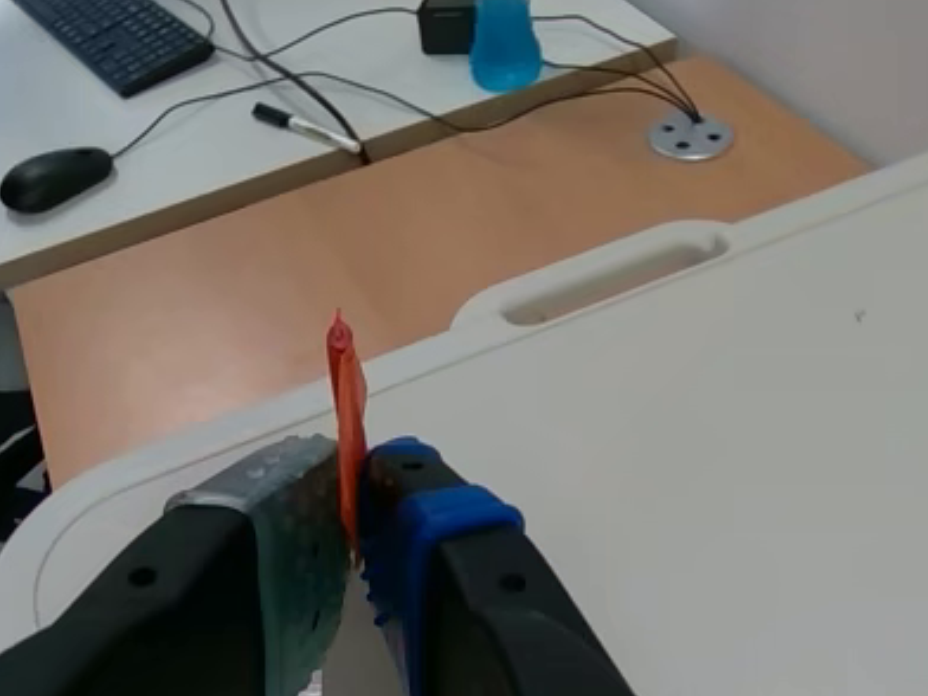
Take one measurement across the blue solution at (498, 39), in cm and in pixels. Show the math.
Real size: about 5.7 cm
Opposite edges: (474, 39), (536, 39)
Apparent size = 536 - 474 = 62 px
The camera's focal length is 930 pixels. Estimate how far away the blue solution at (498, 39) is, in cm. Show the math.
Depth = focal length * real size / apparent size = 930 * 5.7 / 62 = 85.5 cm
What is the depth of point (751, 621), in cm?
28.3
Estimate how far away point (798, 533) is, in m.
0.301
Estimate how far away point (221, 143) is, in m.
0.852
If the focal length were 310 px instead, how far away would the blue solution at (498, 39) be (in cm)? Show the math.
Depth = focal length * real size / apparent size = 310 * 5.7 / 62 = 28.5 cm
